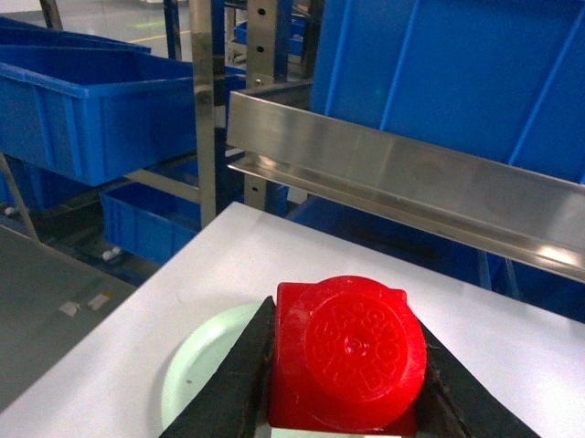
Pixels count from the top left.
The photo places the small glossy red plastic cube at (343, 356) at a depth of 6.6 cm.
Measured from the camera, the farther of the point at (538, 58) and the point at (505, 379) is the point at (505, 379).
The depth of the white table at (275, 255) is 49.2 cm.
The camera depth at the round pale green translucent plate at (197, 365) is 35.0 cm.
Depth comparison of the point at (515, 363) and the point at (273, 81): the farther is the point at (273, 81).
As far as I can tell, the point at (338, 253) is 51.2 cm from the camera.
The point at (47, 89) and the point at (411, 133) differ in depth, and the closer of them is the point at (411, 133).
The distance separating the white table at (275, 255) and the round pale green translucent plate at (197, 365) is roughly 18.3 cm.
